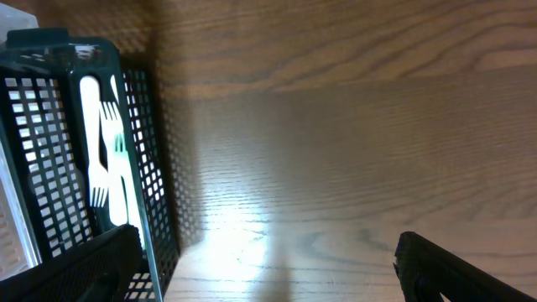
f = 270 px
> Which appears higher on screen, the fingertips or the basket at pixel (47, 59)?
The basket at pixel (47, 59).
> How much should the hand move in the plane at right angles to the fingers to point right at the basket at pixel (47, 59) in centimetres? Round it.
Left: 22 cm; up: 4 cm.
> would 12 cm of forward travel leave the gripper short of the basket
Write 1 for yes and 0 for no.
1
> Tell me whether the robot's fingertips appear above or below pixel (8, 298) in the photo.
Above.
